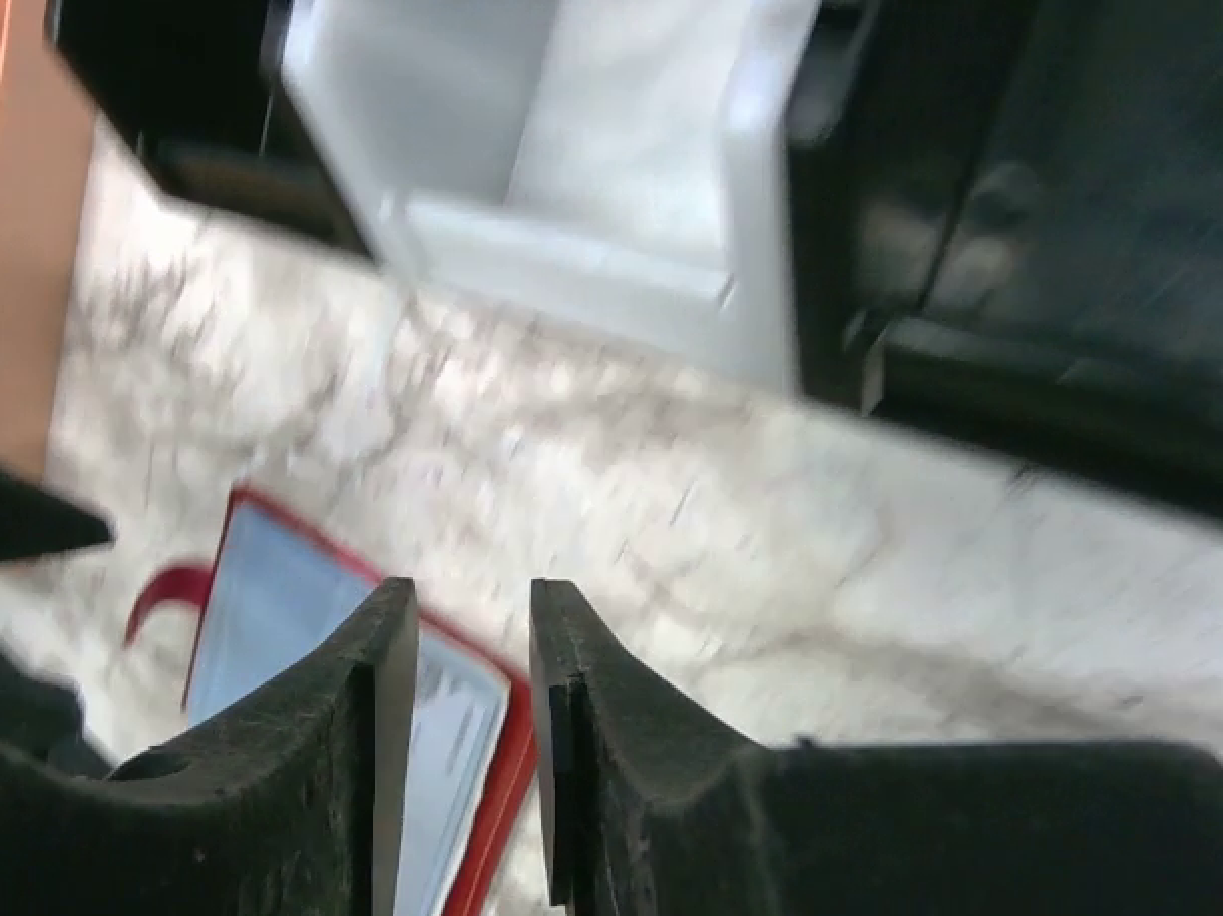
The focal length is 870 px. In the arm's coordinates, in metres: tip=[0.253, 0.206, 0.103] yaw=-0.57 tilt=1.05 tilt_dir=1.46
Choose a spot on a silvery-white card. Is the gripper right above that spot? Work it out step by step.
Silvery-white card: pixel (281, 592)
Where the gripper would land: (708, 561)
Error right in the picture ≈ -0.156 m
Error up in the picture ≈ -0.016 m
Picture right, in the arm's axes = (cos(yaw), sin(yaw)) = (cos(-0.57), sin(-0.57)) = (0.842, -0.540)
Picture up, in the arm's axes = (-sin(yaw), cos(yaw)) = (0.540, 0.842)
Move = error right · picture right + error up · picture up = -0.156 · (0.842, -0.540) + (-0.016) · (0.540, 0.842) = (-0.140, 0.071) m
New position = tip + move = (0.253, 0.206) + (-0.140, 0.071) = (0.113, 0.277) m
Distance to move = √((-0.140)² + 0.071²) = 0.157 m
Lined up (within 0.02 m)? 0.157 ≥ 0.02, so no
